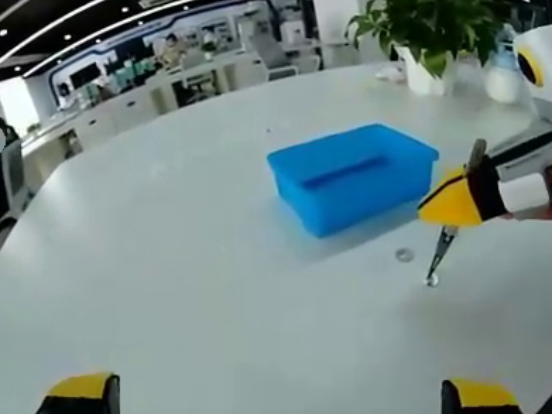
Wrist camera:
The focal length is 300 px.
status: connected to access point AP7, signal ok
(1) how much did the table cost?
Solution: can't tell from a photo
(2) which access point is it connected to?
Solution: AP7
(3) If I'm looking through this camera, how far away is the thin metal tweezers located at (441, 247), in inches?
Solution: 8.1 inches.
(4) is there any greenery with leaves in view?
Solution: yes, there is
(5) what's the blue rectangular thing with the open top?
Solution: it's a plastic container.
